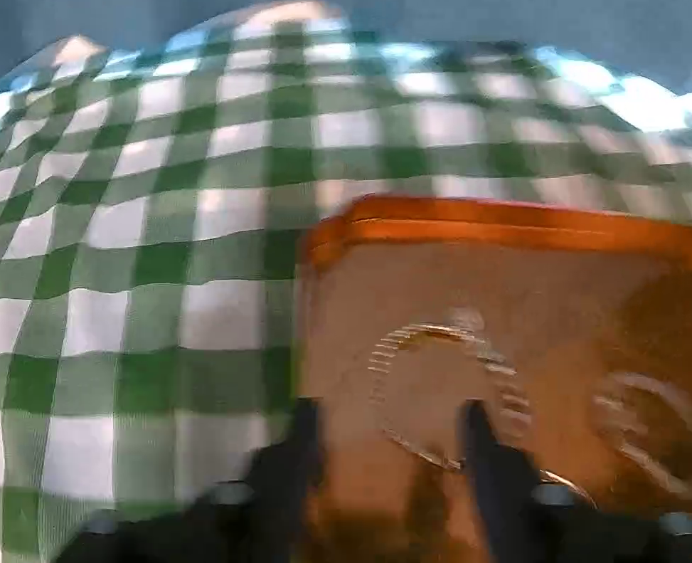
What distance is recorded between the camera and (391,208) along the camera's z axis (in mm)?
190

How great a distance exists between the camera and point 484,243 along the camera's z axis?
0.645ft

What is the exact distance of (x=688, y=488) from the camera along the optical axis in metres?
0.12

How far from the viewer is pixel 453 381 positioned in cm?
15.7

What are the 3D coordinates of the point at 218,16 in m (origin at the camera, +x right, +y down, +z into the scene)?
(-0.106, -0.212, 0.294)

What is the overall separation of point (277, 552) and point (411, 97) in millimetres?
260

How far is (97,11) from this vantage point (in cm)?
25.0

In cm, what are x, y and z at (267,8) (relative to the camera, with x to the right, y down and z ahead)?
(-7.1, -22.9, 31.4)

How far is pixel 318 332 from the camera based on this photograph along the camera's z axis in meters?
0.17

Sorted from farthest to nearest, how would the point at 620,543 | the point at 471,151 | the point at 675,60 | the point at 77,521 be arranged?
the point at 675,60
the point at 471,151
the point at 77,521
the point at 620,543

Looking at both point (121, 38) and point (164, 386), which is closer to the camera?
point (164, 386)

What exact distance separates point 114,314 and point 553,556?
0.577 feet

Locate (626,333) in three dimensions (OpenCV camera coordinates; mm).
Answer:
(128, 23, 170)

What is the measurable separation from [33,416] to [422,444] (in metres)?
0.15

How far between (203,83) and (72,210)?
128 mm

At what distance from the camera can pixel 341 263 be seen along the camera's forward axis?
187 mm

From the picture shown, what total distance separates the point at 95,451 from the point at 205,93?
22.7 cm

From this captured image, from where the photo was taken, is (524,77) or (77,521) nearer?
(77,521)

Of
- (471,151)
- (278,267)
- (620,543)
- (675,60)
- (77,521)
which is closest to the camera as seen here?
(620,543)

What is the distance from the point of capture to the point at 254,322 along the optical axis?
169 millimetres

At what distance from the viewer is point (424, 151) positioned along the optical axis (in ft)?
0.76

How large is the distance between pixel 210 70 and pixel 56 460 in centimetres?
26.8

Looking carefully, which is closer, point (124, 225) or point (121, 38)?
point (124, 225)
